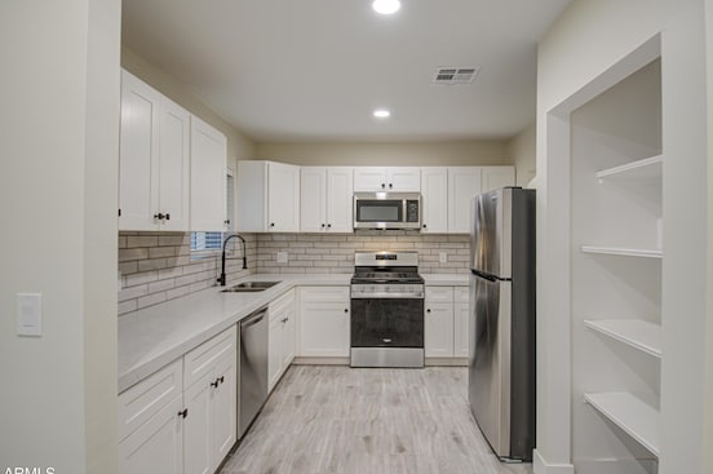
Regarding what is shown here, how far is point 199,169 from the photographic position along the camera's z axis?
2.54m

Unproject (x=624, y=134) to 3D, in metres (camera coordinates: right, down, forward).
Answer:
(1.52, -0.58, 2.02)

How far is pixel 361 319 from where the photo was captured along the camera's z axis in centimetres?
408

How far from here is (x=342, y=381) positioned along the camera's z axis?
147 inches

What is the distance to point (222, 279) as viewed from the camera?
367cm

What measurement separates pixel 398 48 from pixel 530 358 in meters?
2.07

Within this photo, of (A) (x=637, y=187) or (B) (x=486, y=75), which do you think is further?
(B) (x=486, y=75)

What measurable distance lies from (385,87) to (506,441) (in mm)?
2615

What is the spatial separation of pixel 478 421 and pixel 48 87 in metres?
2.99

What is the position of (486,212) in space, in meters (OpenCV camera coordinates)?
(0.90, -0.17, 2.52)

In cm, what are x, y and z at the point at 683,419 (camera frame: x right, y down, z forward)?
(99, 55, 109)

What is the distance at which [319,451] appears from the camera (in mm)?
2534

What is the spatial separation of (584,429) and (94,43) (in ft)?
9.18

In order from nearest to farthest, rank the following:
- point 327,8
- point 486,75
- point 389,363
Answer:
point 327,8 < point 486,75 < point 389,363

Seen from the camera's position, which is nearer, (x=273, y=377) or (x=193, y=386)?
(x=193, y=386)

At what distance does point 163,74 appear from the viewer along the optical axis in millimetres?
2737

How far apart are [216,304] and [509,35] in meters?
2.59

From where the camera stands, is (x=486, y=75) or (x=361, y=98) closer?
(x=486, y=75)

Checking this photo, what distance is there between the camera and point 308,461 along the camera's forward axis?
7.96 ft

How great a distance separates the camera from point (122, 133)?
172 cm

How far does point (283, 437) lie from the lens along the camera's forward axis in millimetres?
2720

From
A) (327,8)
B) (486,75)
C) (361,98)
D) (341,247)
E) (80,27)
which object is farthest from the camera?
(341,247)

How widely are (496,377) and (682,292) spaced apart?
4.76 ft
